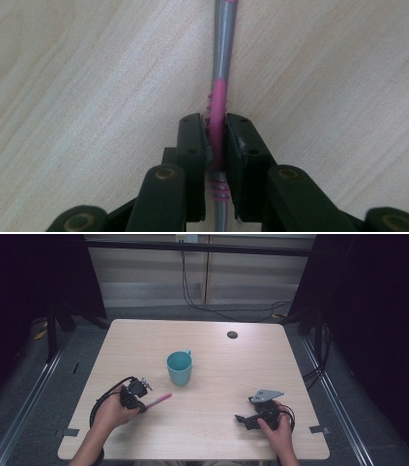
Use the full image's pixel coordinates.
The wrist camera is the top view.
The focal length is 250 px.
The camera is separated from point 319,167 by 11.7cm.
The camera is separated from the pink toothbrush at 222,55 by 10.7cm.
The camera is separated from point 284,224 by 5.9cm.
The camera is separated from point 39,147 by 10.8cm.
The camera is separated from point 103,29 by 10.7cm.
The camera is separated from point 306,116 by 11.5cm.
